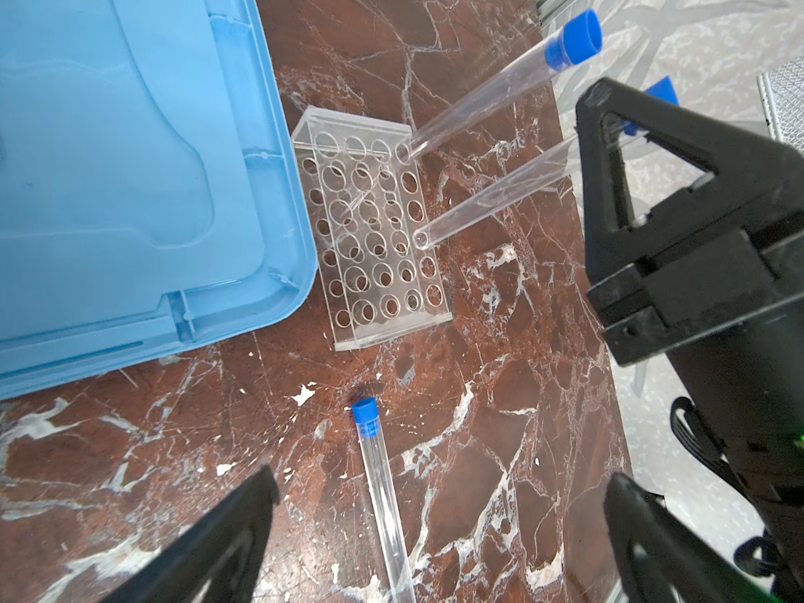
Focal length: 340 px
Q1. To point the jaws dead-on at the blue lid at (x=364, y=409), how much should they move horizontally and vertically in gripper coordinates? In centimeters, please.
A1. Move the gripper 4.4 cm to the left and 6.5 cm down.

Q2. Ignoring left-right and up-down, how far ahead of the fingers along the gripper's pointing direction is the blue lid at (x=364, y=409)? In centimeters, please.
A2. Around 10.1 cm forward.

